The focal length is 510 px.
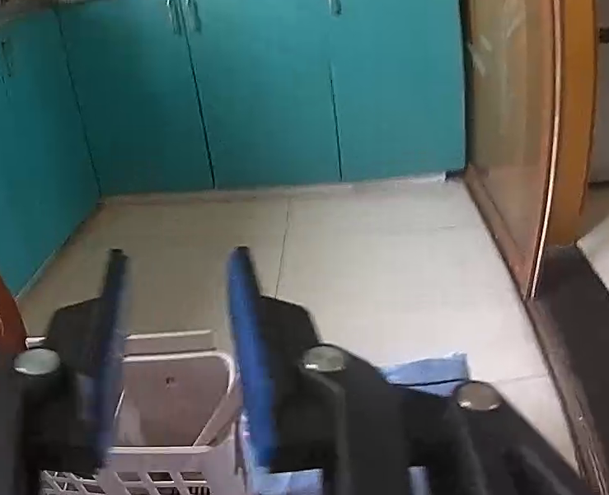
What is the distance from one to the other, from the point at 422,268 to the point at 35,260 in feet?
3.389

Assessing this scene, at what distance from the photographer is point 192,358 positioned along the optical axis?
30.0cm

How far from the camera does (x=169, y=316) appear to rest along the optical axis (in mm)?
1210

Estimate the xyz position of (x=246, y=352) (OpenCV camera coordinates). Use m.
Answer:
(-0.010, 0.019, 0.092)

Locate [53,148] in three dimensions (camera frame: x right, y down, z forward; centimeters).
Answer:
(-74.1, -28.0, 135.9)

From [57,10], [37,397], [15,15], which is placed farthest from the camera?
[57,10]

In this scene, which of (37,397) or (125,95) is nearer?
(37,397)

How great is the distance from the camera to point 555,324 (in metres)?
1.019

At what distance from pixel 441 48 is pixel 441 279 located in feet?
2.214

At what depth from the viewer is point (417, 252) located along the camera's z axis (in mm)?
1332

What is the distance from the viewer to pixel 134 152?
1.572 m

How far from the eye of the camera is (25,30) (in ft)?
3.858

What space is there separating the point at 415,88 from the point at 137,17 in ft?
2.870

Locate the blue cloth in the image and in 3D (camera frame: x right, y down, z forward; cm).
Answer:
(426, 369), at (10.7, 10.6, 42.2)

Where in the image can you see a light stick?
(220, 418)

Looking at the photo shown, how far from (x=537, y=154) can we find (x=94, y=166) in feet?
4.466

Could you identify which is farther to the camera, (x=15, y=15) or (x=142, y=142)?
(x=142, y=142)

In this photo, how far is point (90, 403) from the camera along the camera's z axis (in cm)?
6.8

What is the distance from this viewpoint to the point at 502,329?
1048 mm
